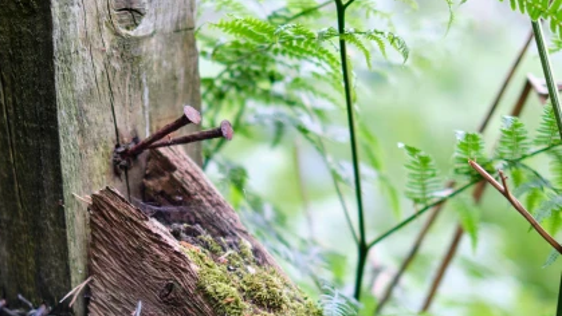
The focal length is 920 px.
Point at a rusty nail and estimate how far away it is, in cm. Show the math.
Position in the image: (162, 133)
Edges: (121, 157), (197, 111)
Size in pixels = √((197 - 121)² + (157 - 111)²) = 89 px
Physical size ≈ 5.5 cm
Depth = focal length · physical size / size in pixels = 920 · 5.5 / 89 = 56.9 cm
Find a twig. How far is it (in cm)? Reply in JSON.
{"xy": [480, 186], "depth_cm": 84.3}
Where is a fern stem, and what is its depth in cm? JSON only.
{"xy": [341, 44], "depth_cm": 60.1}
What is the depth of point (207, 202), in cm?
62.5
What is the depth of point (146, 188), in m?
0.63
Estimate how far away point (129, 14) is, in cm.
59.7
